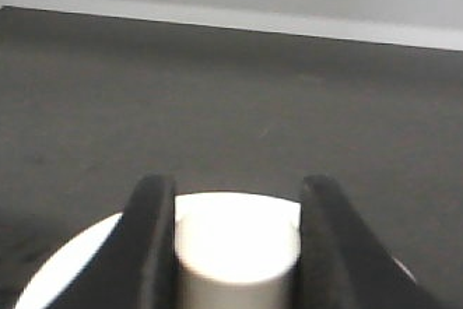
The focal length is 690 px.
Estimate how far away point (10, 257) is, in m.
0.46
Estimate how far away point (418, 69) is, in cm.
78.5
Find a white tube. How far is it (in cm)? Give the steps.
Location: (238, 253)
Edges: (178, 285), (292, 287)
Size in pixels = √((292 − 178)² + (287 − 285)²) = 114 px
Actual size ≈ 1.7 cm
Depth = focal length × actual size / size in pixels = 690 × 1.7 / 114 = 10.3 cm
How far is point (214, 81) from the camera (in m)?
0.75
